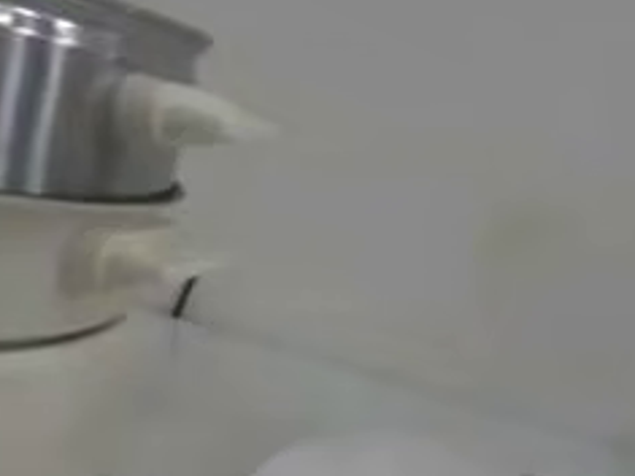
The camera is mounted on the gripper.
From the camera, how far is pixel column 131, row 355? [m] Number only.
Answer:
0.402
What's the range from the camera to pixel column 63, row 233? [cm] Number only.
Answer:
31.8
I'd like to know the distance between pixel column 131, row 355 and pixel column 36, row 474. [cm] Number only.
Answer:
7.2
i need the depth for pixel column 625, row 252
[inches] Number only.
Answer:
27.4
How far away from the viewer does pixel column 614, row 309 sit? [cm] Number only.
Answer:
70.2
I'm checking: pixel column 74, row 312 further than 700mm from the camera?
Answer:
No.
